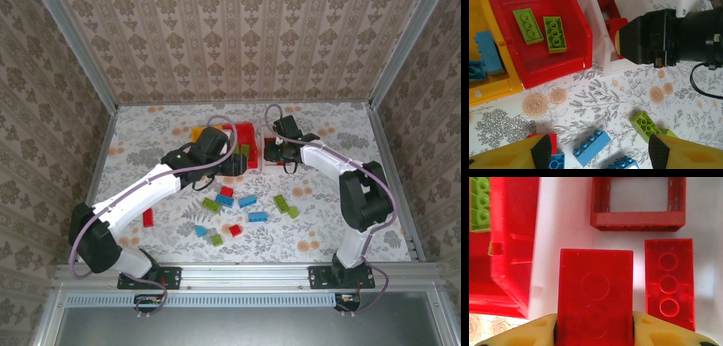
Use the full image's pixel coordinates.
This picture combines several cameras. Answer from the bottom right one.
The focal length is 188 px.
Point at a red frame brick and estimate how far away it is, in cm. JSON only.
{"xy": [638, 189], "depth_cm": 16.0}
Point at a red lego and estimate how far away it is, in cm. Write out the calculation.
Pixel: (595, 298)
Endpoints: (558, 306), (632, 308)
Size in the image = sqrt((632 - 558)**2 + (308 - 306)**2) = 74 px
Actual size ~ 3.1 cm
Depth = focal length * actual size / size in the image = 188 * 3.1 / 74 = 7.9 cm
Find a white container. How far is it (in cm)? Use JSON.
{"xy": [565, 208], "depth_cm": 10.7}
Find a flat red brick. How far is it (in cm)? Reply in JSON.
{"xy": [669, 283], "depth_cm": 13.0}
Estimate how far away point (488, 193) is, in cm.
18.9
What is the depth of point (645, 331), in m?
0.070
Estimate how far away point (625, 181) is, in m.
0.163
